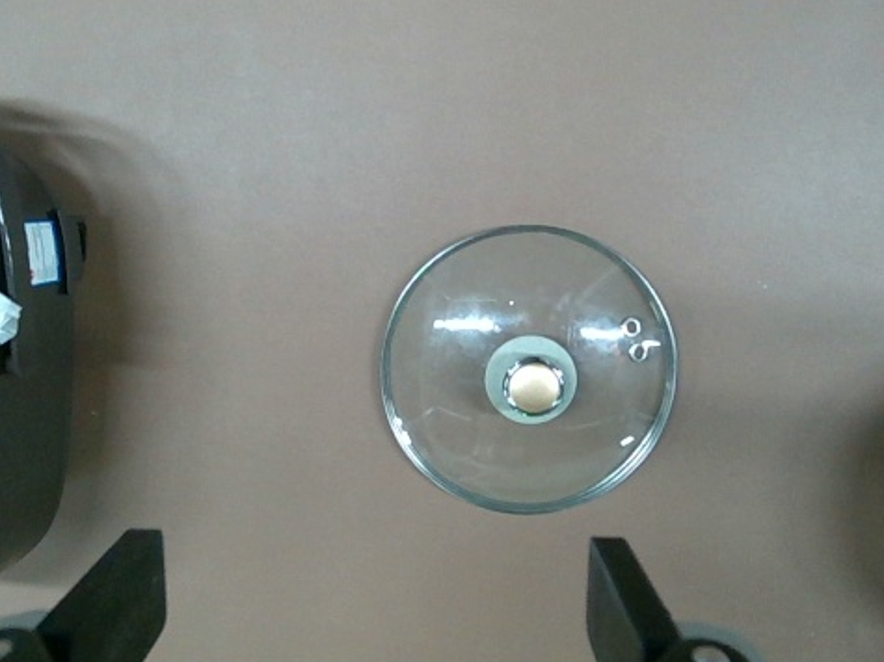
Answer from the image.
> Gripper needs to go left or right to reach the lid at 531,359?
Right
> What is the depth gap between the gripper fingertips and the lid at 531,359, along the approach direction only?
15.3 in
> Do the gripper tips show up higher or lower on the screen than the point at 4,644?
Higher
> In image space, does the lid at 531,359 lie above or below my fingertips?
Above
